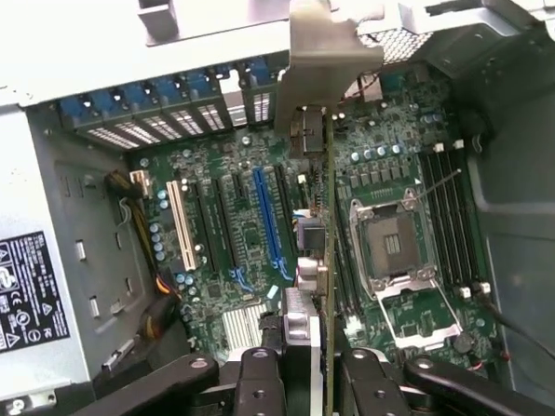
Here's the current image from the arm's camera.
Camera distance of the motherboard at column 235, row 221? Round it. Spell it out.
Thirty-six centimetres
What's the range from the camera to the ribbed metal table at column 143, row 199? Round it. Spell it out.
No ribbed metal table in this image
